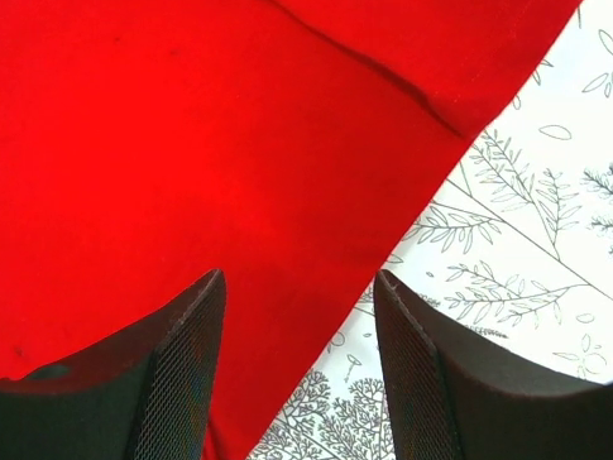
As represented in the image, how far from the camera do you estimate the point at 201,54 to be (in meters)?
0.199

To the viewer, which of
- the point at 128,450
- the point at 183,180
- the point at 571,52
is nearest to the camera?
the point at 128,450

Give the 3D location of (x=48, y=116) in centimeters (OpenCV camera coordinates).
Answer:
(-11.3, -5.0, 21.5)

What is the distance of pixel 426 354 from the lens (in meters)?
0.085

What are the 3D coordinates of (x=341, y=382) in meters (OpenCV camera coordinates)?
(0.014, 0.062, 0.205)

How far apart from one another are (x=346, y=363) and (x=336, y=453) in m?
0.039

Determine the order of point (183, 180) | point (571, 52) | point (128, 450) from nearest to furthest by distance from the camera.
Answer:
point (128, 450), point (571, 52), point (183, 180)

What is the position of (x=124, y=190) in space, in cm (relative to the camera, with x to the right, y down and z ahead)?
(-7.8, -1.7, 21.2)

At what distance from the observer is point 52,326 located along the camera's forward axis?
22.4 centimetres

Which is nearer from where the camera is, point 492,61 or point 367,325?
point 492,61

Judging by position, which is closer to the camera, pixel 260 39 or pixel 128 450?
pixel 128 450

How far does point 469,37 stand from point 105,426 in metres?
0.174

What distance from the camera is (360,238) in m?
0.197

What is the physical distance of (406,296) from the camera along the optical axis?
0.120m

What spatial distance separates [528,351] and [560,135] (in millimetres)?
82

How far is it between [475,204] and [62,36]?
18.5 cm

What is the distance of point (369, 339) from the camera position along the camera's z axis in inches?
7.89

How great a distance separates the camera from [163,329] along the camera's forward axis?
0.096m

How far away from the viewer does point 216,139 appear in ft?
0.664

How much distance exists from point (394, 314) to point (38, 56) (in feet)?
0.637

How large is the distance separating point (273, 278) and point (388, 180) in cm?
6.1

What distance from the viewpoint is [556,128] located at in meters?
0.179

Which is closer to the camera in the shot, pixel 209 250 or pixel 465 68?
pixel 465 68
